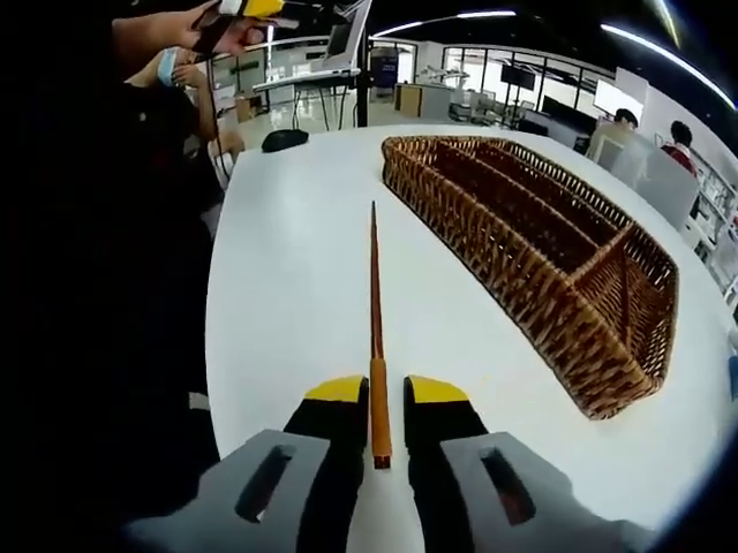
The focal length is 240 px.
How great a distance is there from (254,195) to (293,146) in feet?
0.683

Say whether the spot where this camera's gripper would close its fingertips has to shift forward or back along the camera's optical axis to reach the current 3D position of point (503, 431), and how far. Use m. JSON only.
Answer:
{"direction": "back", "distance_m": 0.028}

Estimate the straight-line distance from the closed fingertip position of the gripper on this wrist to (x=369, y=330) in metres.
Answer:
0.031

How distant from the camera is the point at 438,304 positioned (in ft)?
0.531

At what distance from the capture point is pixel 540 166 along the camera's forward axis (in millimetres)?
303

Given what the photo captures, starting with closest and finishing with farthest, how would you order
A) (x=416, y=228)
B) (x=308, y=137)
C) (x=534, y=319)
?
1. (x=534, y=319)
2. (x=416, y=228)
3. (x=308, y=137)

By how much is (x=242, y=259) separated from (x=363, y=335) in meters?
0.128

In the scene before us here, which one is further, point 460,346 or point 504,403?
point 460,346

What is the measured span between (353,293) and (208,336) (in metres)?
0.110

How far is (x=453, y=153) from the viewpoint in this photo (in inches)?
10.61

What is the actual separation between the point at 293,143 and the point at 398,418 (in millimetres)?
485

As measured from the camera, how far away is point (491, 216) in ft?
0.488

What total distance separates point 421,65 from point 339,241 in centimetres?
629.6

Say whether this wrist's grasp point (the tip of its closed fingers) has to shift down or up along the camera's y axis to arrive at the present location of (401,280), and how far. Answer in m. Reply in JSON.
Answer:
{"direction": "up", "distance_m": 0.046}

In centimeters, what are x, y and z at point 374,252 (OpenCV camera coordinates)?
(-0.6, -1.2, 19.7)

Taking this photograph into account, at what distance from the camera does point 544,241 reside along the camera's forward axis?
18.8 cm

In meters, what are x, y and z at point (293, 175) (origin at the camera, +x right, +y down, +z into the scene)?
(-0.125, -0.132, 0.312)

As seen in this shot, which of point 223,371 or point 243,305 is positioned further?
point 243,305

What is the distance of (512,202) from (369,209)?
148 millimetres

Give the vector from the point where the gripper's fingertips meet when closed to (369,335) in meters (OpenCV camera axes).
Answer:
(-0.018, -0.014, 0.015)

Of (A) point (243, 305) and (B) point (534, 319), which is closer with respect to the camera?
(B) point (534, 319)

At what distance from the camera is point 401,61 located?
4.368 metres

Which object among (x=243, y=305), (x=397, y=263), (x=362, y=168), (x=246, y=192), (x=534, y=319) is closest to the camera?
(x=534, y=319)

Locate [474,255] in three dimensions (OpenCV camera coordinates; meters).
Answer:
(0.071, -0.010, 0.177)

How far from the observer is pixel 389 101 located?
5.133 meters

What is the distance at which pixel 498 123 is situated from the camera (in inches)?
158.56

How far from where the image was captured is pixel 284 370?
0.122 m
